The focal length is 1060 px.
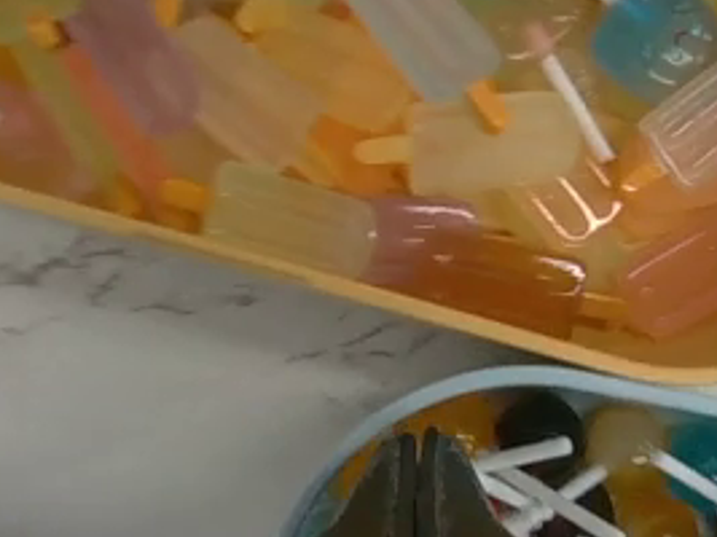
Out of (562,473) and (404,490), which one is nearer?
(404,490)

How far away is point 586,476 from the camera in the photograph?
0.169m

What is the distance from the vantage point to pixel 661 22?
17.5 centimetres

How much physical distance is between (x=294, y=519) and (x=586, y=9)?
9.8 centimetres

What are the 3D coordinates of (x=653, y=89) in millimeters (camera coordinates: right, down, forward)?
(49, -30, 174)

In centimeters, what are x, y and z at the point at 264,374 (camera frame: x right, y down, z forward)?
(-1.6, 1.9, 18.8)

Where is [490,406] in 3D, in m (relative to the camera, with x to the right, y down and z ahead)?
(0.022, 0.023, 0.176)

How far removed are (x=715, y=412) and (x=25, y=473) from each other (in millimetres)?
117

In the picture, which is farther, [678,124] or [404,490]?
[678,124]

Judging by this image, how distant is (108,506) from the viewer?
18.6 cm

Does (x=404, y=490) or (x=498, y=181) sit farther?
(x=498, y=181)

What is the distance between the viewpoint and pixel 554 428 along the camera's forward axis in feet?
0.560

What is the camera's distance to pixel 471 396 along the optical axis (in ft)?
0.573

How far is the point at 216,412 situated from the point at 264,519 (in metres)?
0.021

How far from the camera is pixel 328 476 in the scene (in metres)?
0.173

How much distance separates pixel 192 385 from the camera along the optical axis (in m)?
0.188

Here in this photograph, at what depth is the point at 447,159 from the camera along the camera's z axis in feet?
0.563

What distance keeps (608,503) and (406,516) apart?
7.1 cm

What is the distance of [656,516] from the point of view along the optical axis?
169 mm

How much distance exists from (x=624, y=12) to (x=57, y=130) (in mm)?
94

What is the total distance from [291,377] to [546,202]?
0.178 ft
